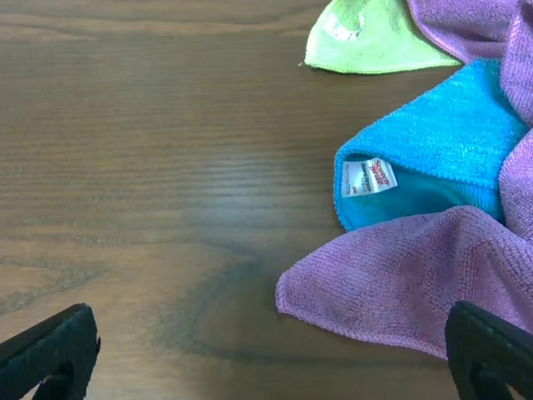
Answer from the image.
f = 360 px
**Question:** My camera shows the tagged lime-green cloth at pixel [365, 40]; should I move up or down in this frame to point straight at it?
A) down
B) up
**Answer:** B

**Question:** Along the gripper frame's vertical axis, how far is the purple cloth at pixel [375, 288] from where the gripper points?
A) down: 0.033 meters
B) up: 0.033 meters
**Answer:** A

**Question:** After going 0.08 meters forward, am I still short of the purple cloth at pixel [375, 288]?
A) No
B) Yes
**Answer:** A

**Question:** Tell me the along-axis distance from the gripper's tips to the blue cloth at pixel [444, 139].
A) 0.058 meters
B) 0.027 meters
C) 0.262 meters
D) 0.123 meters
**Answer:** D

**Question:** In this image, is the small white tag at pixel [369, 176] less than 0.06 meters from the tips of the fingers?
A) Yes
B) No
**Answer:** B

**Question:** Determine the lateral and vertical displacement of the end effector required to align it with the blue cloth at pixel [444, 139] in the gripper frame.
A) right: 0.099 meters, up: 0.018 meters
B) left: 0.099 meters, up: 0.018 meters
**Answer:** A

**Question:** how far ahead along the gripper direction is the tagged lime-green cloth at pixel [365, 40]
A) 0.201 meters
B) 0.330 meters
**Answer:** A

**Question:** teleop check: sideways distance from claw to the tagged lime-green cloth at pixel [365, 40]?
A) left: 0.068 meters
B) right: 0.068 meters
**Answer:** B

